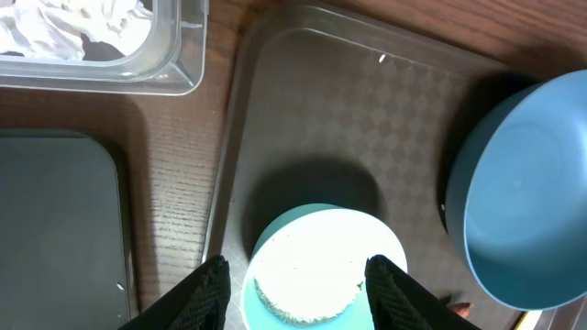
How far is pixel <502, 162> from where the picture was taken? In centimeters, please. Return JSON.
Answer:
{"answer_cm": 27.4}
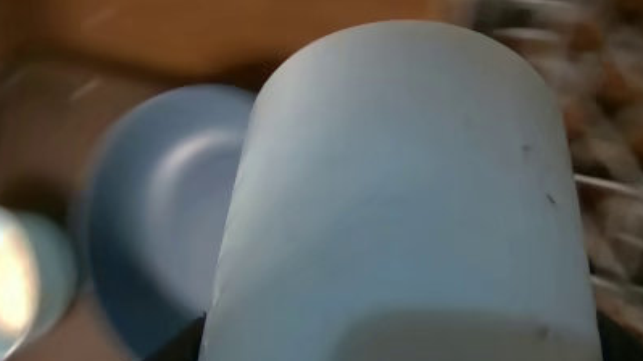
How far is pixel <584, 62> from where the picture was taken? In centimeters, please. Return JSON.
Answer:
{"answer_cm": 28.5}
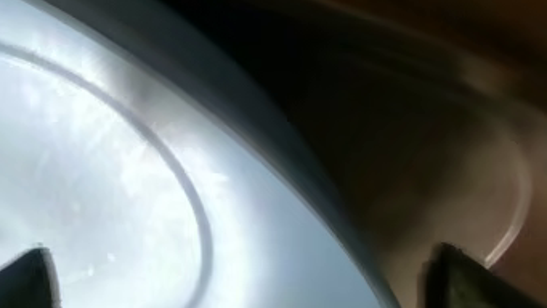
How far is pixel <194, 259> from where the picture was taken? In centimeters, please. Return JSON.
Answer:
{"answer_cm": 12.7}
